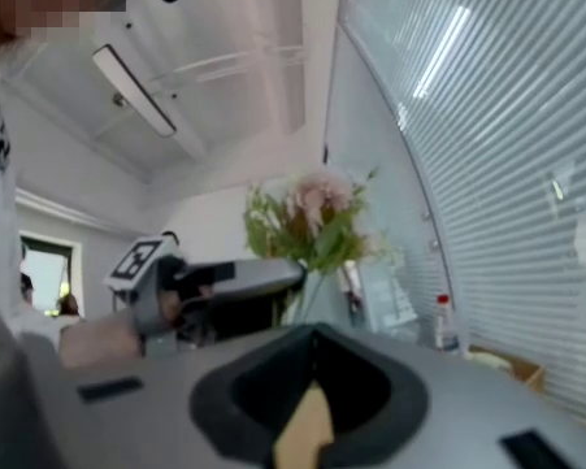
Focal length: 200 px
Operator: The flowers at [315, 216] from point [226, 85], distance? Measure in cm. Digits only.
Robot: 297.0
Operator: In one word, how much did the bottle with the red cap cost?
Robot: Unknown
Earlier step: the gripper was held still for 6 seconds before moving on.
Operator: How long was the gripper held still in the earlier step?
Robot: 6 seconds
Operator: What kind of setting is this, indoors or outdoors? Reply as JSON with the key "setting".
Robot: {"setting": "indoors"}
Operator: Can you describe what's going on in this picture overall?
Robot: This is a low, wide-angle view inside a bright room with a white ceiling and a long ceiling light. A bunch of flowers with green leaves stands near the middle, with a hand and a grey device with a black-and-white square marker to the left. Horizontal blinds cover the right side, with a bottle with a red cap in front of them.
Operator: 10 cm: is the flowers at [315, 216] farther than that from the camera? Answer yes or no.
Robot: yes
